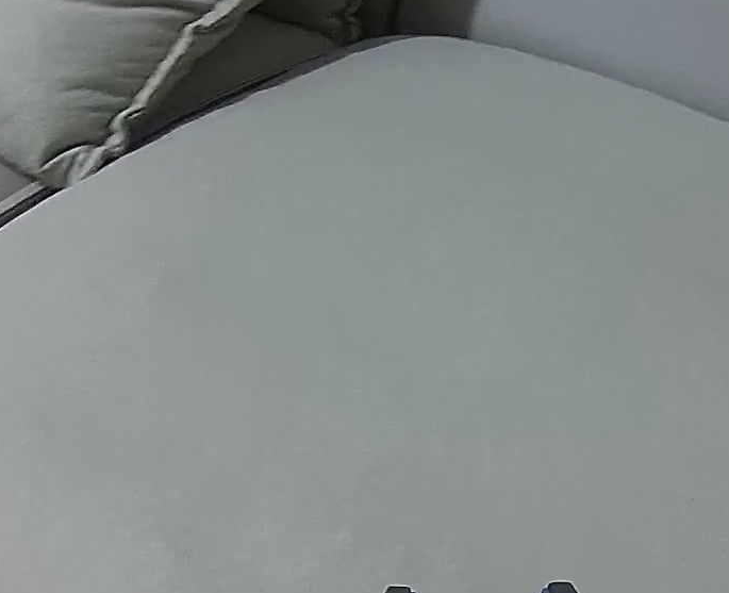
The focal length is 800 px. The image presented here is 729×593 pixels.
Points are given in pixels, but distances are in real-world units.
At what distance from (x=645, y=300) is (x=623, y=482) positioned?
0.398 feet

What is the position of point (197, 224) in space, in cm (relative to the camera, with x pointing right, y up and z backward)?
(-8.2, 3.7, -38.5)

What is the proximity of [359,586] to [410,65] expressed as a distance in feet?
1.437

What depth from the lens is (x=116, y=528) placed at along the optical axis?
235 millimetres

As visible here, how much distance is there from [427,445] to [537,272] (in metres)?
0.131

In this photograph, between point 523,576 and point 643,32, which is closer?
point 523,576

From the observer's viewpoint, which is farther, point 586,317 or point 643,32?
point 643,32

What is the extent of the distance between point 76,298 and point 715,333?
28.6 cm

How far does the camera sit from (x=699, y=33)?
23.03 inches

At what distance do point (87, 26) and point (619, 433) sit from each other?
0.396 m

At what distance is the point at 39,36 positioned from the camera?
0.458 metres

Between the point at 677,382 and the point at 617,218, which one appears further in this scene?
the point at 617,218

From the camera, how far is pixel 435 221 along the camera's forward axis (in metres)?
0.400

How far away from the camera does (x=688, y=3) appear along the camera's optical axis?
23.03 inches

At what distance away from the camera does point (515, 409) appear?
290 mm

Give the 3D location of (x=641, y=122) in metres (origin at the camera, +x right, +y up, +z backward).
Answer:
(0.189, 0.127, -0.528)

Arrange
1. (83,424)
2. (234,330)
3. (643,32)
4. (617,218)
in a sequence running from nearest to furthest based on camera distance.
(83,424), (234,330), (617,218), (643,32)

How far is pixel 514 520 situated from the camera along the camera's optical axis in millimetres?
244

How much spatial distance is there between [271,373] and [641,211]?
0.241 metres

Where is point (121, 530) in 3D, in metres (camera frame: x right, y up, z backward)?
(-0.078, -0.070, -0.234)

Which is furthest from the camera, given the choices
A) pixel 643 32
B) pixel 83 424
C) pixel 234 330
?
pixel 643 32

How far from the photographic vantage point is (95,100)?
18.05 inches

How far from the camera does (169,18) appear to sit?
48.2 cm
